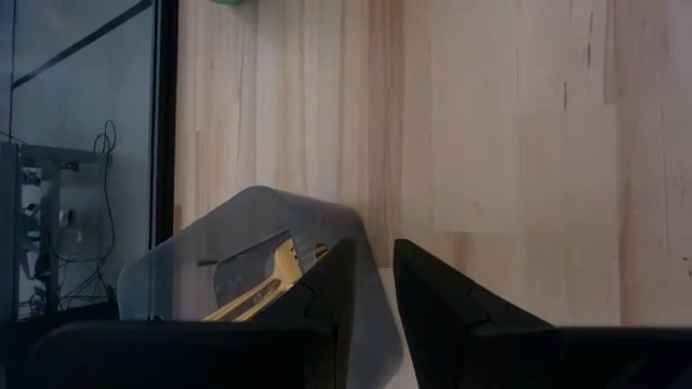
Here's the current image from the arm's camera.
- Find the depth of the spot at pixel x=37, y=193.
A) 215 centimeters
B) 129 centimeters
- A)
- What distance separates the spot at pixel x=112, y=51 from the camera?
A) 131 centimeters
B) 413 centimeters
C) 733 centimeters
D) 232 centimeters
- D)
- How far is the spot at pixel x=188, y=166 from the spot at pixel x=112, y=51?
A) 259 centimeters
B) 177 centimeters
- A)
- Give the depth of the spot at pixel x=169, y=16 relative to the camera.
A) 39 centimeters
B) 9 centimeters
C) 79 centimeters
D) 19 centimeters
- A)
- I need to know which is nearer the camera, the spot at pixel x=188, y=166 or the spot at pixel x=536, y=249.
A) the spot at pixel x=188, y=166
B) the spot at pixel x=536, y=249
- B)
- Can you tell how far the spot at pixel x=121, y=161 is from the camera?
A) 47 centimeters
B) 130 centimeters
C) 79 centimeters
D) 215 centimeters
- D)
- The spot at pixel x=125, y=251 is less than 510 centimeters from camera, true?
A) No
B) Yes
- B)
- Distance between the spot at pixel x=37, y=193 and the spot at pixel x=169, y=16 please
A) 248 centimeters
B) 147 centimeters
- A)
